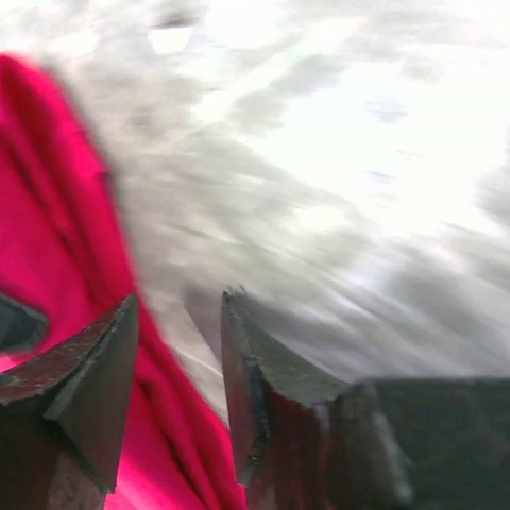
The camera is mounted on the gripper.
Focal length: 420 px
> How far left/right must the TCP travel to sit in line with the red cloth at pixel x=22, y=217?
66 mm to the left
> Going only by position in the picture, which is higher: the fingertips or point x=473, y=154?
point x=473, y=154
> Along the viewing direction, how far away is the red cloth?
174 mm
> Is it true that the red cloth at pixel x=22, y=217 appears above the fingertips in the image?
yes
